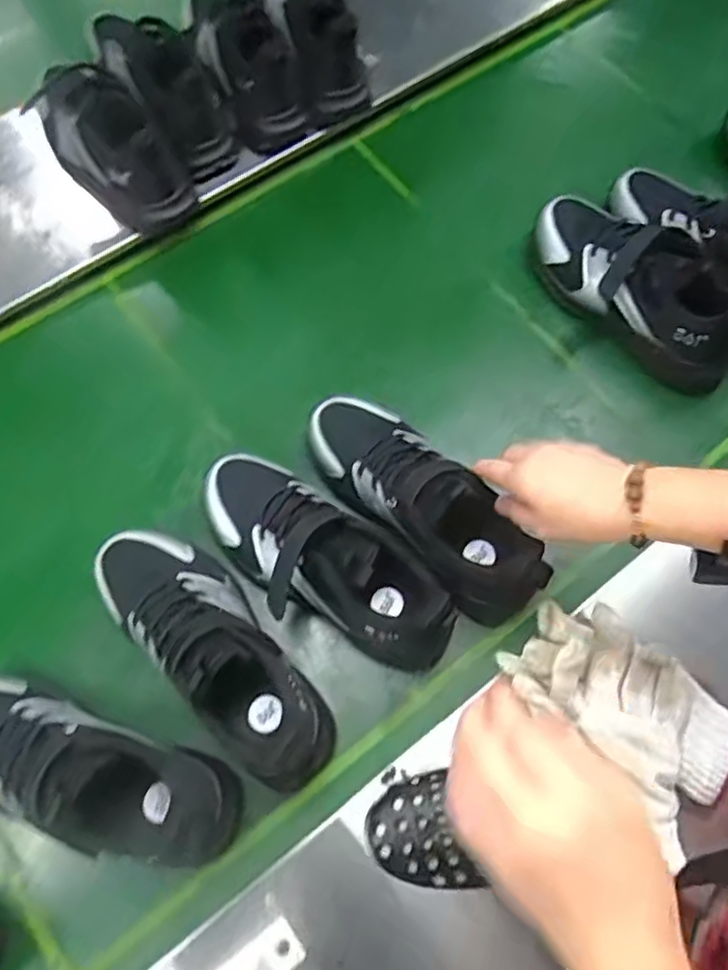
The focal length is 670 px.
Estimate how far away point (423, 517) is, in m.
0.53
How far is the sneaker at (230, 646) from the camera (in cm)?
51.8
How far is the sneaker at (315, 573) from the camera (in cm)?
55.9
